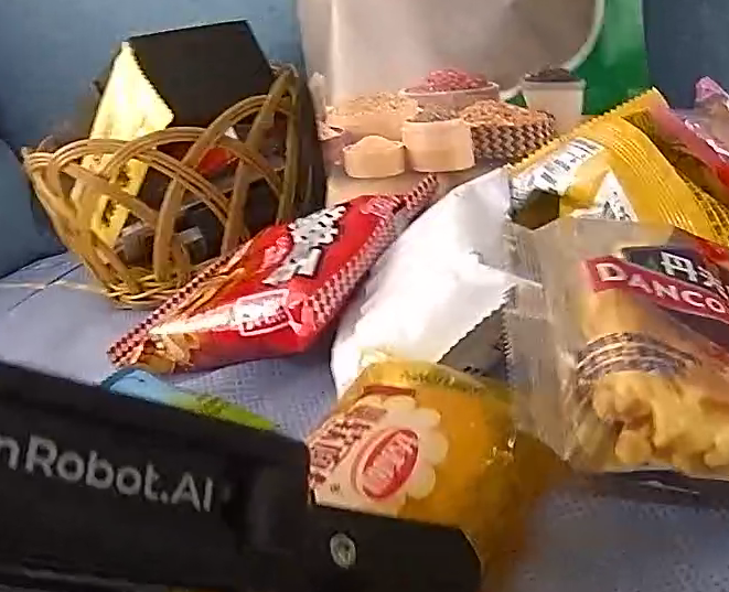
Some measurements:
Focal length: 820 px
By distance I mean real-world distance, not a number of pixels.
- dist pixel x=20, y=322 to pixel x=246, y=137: 16 cm
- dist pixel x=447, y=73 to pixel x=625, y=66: 7 cm
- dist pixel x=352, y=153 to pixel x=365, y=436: 18 cm
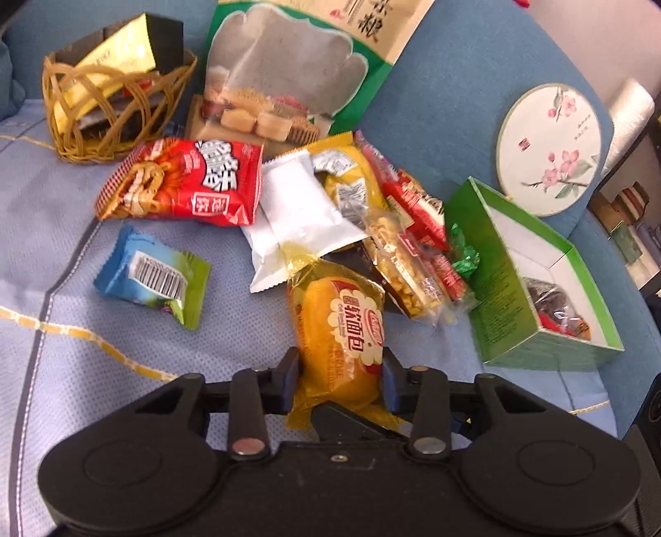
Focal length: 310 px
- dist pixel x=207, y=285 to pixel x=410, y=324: 15 cm
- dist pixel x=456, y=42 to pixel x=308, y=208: 27 cm
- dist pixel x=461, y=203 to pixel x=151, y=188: 31 cm
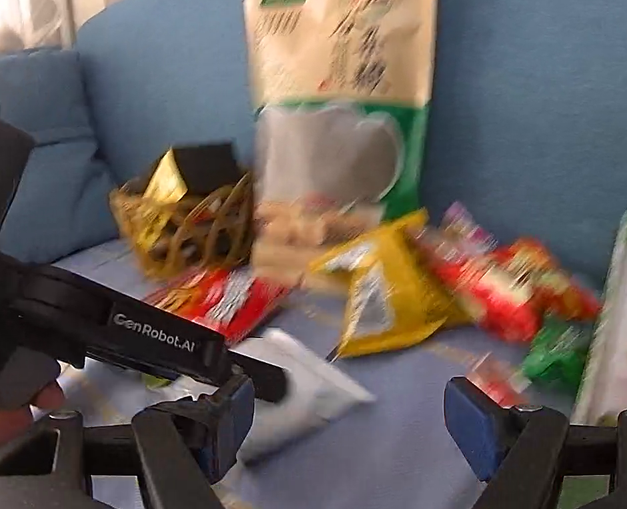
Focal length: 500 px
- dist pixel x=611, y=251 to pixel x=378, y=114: 20 cm
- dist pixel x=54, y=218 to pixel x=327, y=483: 48 cm
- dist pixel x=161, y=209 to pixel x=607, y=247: 35 cm
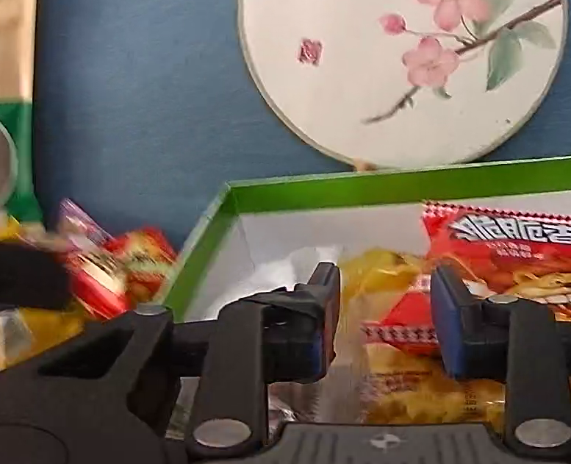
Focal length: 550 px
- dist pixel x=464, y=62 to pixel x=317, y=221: 14 cm
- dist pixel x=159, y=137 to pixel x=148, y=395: 32 cm
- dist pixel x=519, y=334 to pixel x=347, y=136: 27 cm
